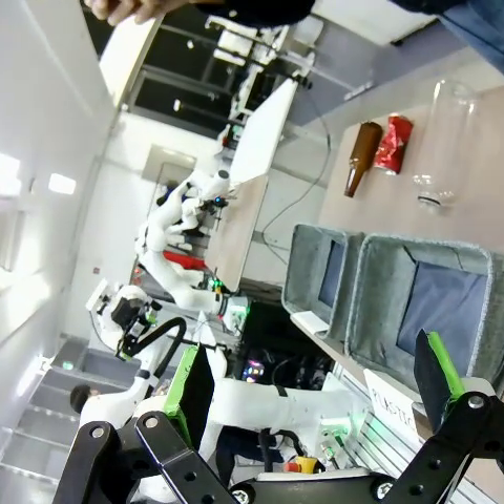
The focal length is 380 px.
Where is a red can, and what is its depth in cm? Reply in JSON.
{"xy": [390, 152], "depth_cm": 78.1}
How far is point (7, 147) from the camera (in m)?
2.22
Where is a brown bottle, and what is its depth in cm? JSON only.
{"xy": [369, 137], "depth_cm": 89.8}
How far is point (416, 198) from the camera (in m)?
0.72
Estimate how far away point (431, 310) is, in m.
0.60
